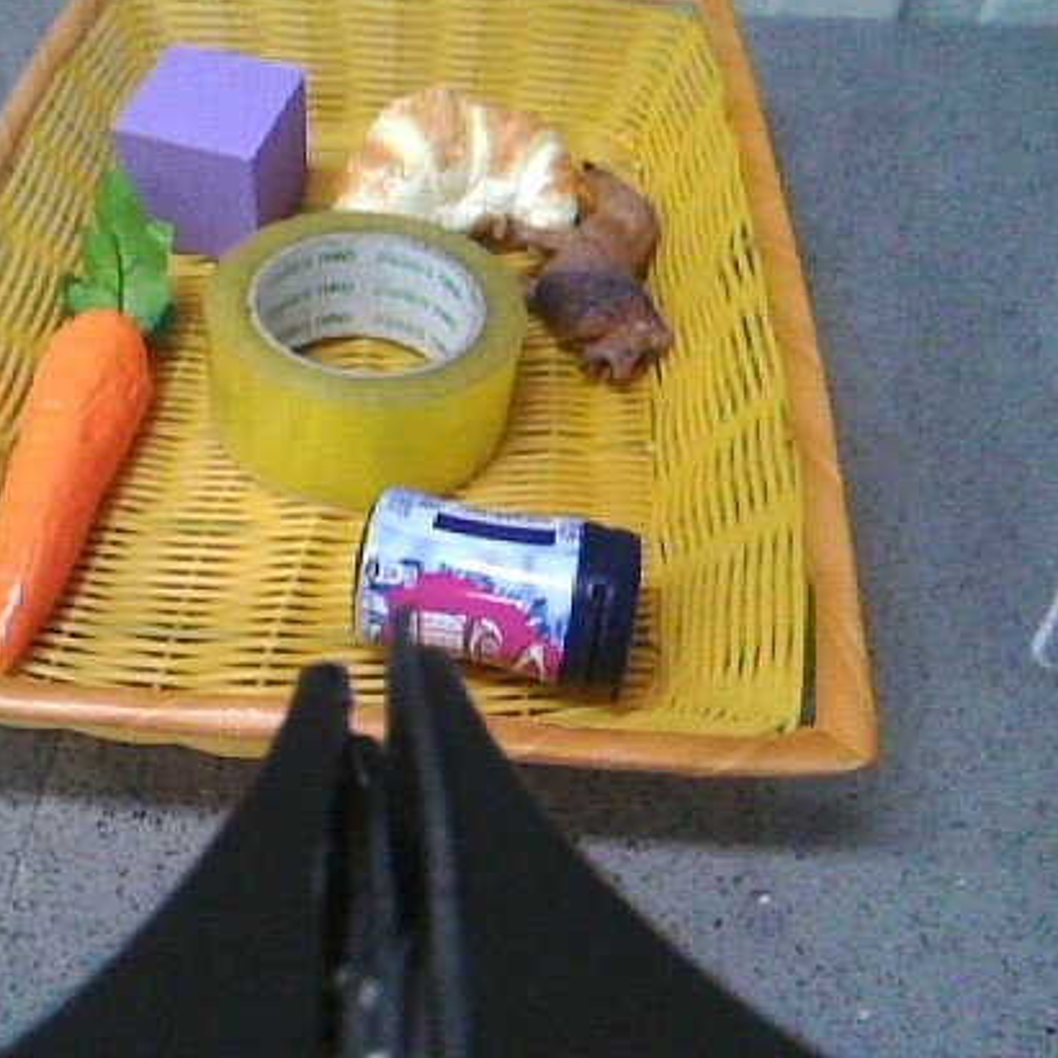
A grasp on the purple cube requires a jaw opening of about 0.078 meters.
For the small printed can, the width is 0.042 meters.
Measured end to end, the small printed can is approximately 0.076 meters.
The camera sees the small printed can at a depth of 0.348 meters.
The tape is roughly 0.101 meters across.
